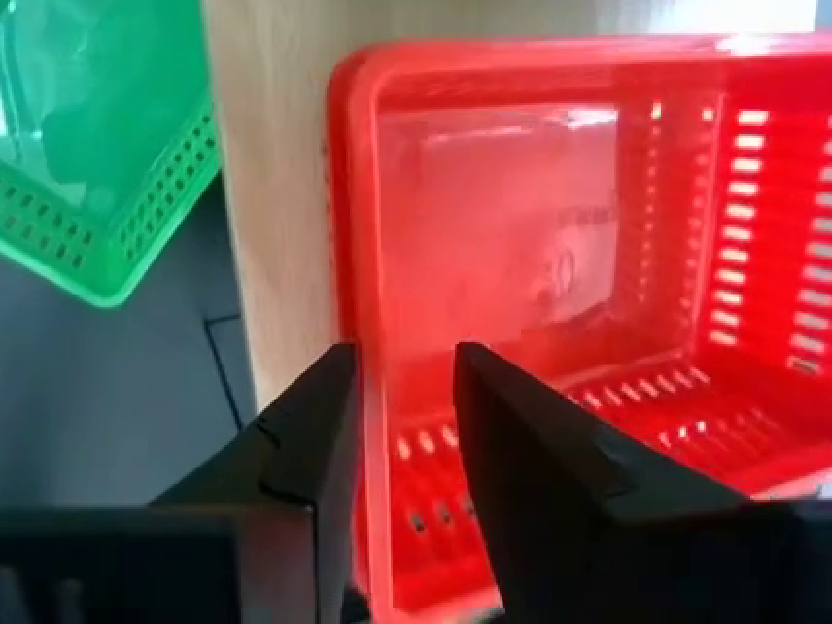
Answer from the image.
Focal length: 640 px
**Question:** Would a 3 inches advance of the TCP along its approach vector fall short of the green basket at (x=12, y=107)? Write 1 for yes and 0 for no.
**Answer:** 1

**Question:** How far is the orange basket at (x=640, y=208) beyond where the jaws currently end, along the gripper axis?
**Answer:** 8.6 centimetres.

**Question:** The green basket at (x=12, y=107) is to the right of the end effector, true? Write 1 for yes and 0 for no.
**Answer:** 0

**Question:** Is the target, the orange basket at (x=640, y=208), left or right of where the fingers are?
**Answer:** Right.

